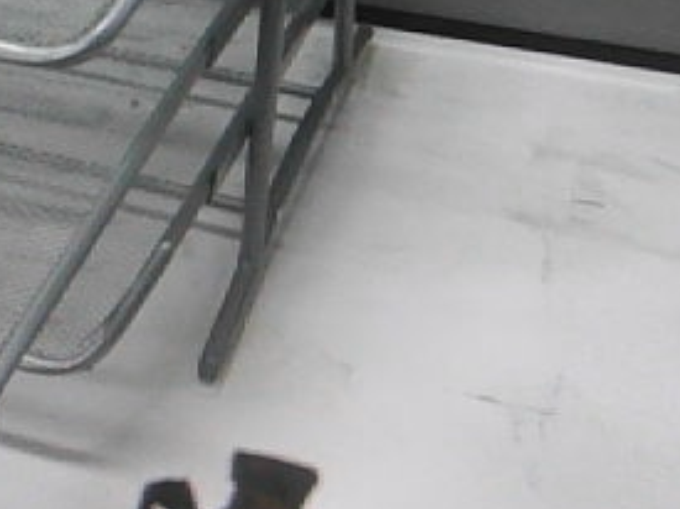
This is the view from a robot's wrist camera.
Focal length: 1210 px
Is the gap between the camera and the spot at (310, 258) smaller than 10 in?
No.
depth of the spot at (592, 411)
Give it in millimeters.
461 mm from the camera.
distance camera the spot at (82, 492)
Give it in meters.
It's 0.414 m away.
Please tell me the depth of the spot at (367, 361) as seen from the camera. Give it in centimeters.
About 47.2 cm.
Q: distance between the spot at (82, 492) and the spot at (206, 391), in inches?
About 2.5 in, straight-line.
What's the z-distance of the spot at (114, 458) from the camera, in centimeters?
It's about 42.7 cm away.
